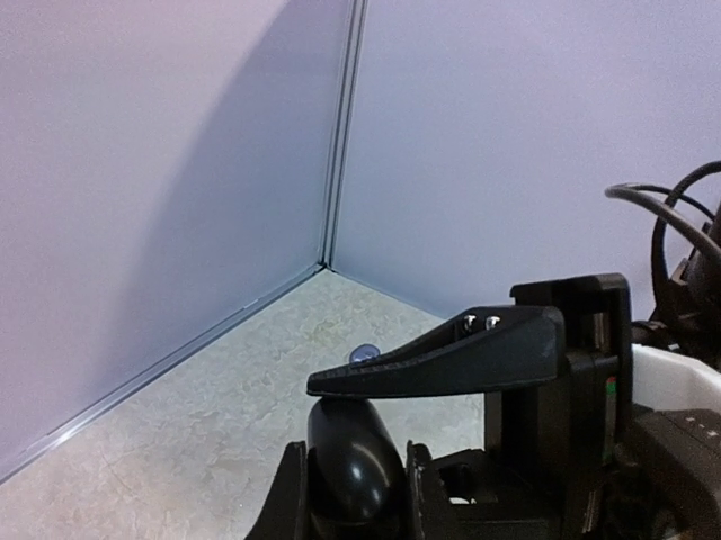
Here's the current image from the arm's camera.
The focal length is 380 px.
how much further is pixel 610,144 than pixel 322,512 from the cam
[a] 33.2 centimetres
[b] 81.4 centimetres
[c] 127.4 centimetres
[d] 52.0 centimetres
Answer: d
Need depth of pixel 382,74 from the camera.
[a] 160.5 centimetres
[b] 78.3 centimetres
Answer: b
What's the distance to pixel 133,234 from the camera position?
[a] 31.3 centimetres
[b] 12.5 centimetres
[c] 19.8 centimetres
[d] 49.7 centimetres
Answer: d
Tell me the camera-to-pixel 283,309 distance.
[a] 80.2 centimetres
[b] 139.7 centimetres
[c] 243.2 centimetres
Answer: a
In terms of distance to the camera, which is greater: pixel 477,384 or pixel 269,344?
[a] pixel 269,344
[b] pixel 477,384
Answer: a
